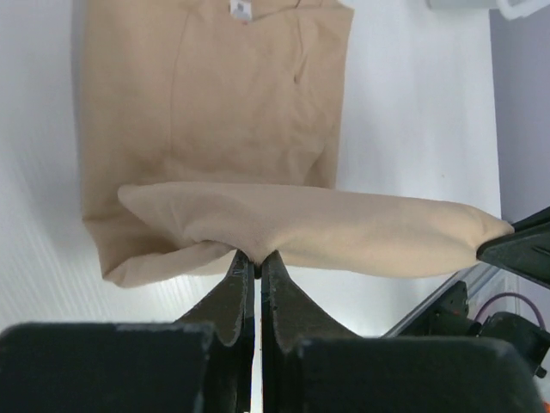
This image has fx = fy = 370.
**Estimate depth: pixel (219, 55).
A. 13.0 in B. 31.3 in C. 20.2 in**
A

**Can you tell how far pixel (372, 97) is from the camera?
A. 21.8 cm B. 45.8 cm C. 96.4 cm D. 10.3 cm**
B

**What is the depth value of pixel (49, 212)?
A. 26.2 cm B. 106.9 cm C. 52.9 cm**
A

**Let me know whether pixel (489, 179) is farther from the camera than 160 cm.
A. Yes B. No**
B

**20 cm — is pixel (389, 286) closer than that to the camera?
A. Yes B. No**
B

